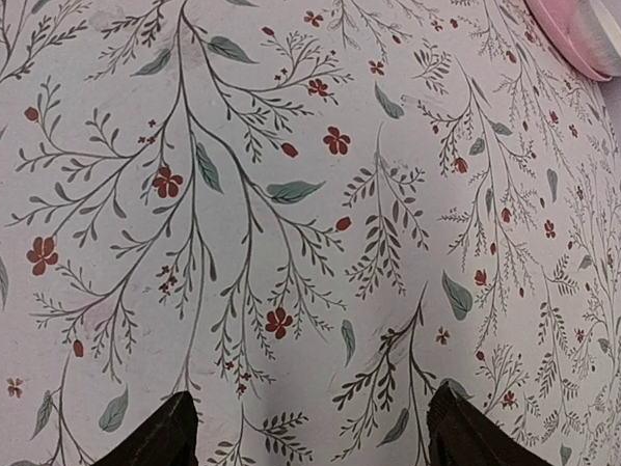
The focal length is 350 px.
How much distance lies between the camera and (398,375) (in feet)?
0.608

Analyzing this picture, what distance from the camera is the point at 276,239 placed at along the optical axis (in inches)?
6.94

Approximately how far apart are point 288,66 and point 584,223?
30.5 centimetres

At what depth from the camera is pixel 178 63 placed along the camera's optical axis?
174 mm

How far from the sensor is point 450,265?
208 millimetres

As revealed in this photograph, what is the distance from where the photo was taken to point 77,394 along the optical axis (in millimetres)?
131

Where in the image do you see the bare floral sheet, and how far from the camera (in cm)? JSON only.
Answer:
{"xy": [307, 242], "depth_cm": 18.1}

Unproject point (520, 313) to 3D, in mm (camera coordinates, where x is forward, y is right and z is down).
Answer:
(224, 155, 60)

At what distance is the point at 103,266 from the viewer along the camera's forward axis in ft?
0.481

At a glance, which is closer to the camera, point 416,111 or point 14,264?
point 14,264

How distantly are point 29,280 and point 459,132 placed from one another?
0.278 m

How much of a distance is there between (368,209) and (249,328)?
0.091m

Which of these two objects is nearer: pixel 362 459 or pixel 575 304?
pixel 362 459

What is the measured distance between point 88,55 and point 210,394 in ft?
0.641

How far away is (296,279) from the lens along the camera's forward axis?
17.6cm

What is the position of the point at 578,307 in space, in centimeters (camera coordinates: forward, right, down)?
(25.3, 24.4, 6.9)

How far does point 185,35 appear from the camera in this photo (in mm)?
177

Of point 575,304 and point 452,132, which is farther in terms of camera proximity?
point 575,304
